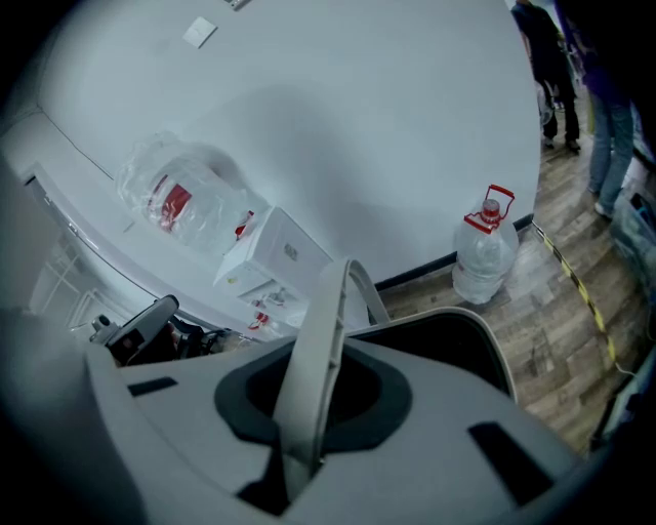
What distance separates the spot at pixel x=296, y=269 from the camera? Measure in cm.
51.9 centimeters
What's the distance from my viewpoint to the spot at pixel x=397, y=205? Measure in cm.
53.3 centimeters
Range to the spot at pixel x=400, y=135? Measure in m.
0.354 meters
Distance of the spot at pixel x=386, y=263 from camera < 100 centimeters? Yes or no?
yes
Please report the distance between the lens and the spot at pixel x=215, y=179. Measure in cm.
36.7 centimeters
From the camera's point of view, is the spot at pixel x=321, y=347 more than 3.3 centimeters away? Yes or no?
yes
